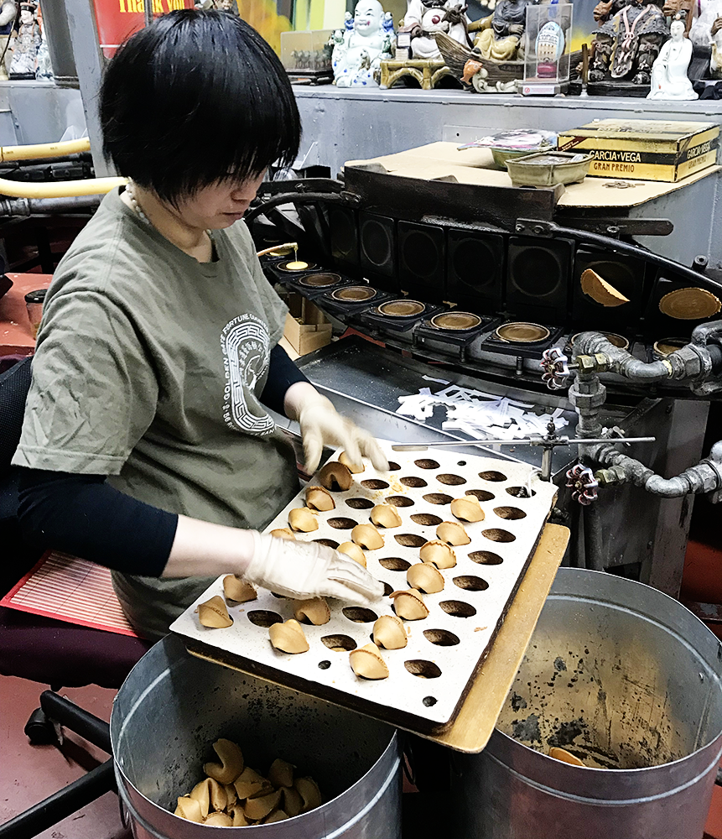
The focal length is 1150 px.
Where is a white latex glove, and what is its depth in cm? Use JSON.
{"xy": [309, 570], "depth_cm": 143.8}
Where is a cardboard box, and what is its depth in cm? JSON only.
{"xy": [645, 148], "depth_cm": 208.0}
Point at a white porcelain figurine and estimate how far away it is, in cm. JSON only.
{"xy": [672, 66], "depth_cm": 238.6}
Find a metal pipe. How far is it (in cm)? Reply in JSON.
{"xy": [641, 369], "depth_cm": 180.4}
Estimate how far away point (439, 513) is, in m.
1.63
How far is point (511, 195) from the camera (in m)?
2.01
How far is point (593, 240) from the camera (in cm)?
194.0
